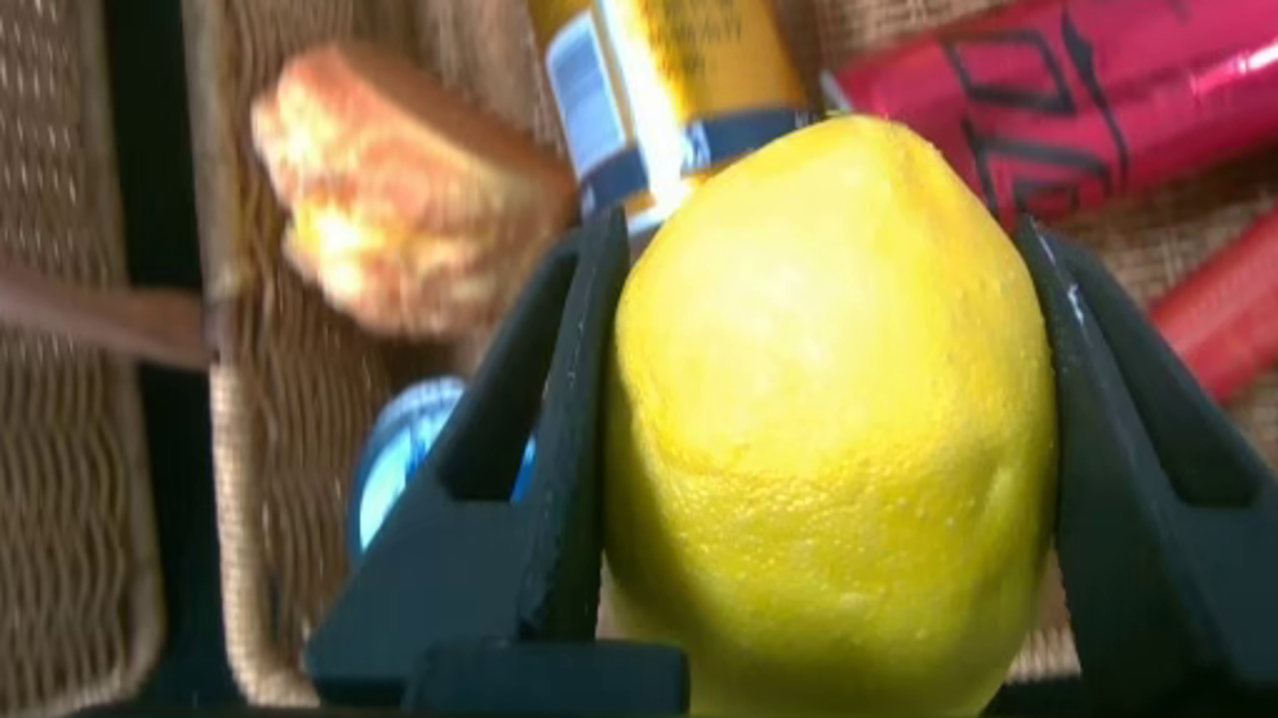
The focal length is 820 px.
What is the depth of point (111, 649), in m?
0.235
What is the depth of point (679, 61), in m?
0.189
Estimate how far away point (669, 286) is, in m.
0.101
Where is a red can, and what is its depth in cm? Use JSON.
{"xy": [1246, 31], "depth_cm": 18.4}
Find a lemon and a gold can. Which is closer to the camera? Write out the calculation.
Lemon: pixel (829, 426), depth ≈ 9.0 cm
Gold can: pixel (674, 76), depth ≈ 18.8 cm
Depths: 9.0 < 18.8
Closer: lemon
